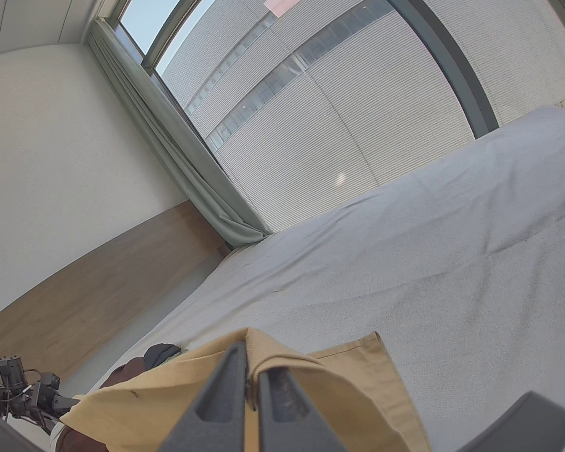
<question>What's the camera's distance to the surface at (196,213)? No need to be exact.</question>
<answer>128 cm</answer>
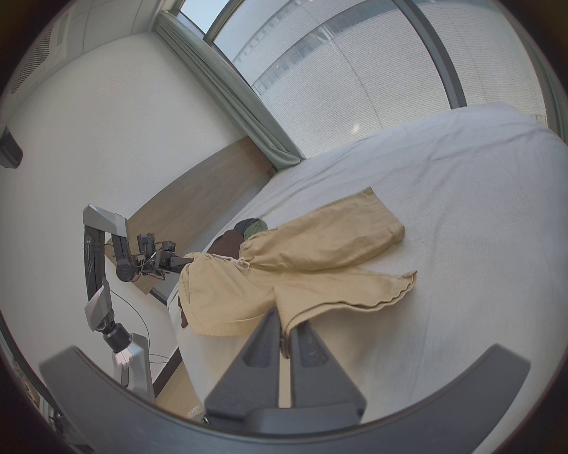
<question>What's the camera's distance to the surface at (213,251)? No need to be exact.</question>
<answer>63 cm</answer>
